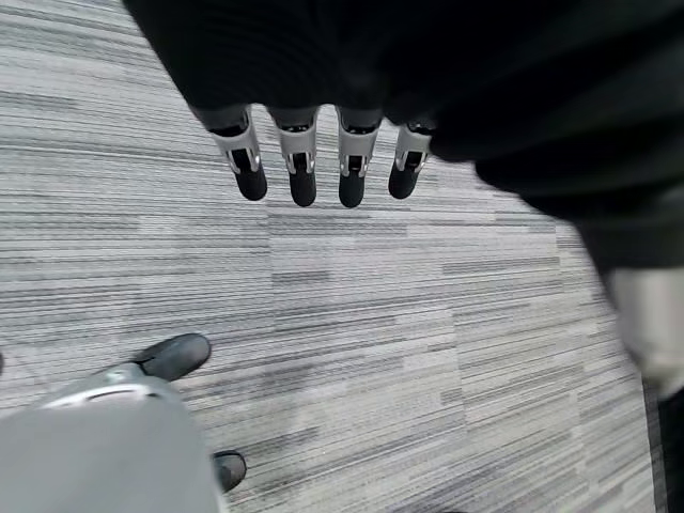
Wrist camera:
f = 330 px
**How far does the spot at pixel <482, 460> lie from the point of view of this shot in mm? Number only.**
905

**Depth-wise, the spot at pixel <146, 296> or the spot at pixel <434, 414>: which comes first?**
spot at pixel <146, 296>

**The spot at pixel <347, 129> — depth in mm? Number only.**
147

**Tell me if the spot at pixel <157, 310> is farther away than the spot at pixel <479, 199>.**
no

